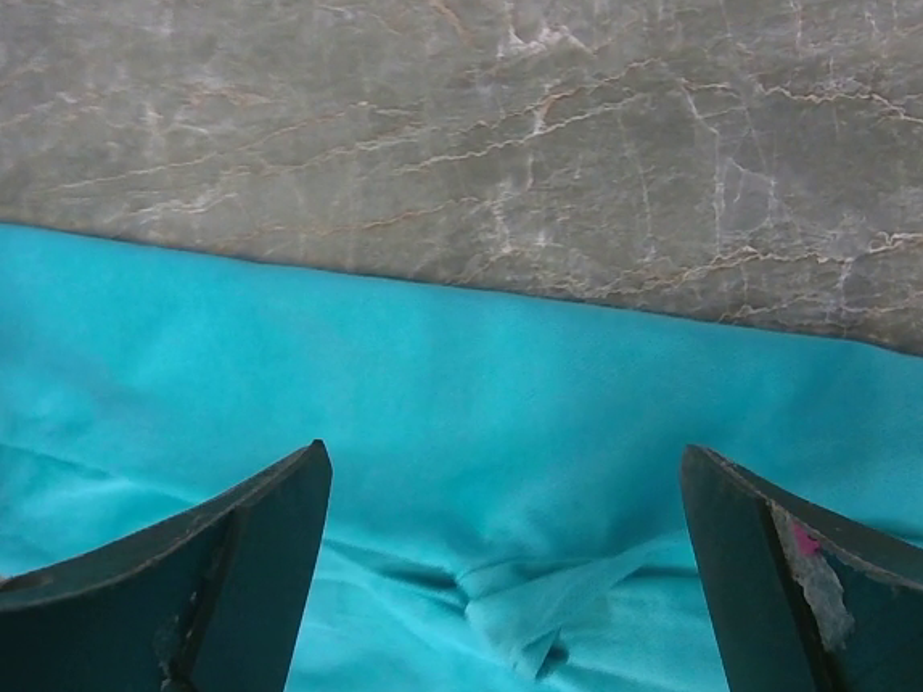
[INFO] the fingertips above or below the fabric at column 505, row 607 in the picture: above
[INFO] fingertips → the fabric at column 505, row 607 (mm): 82
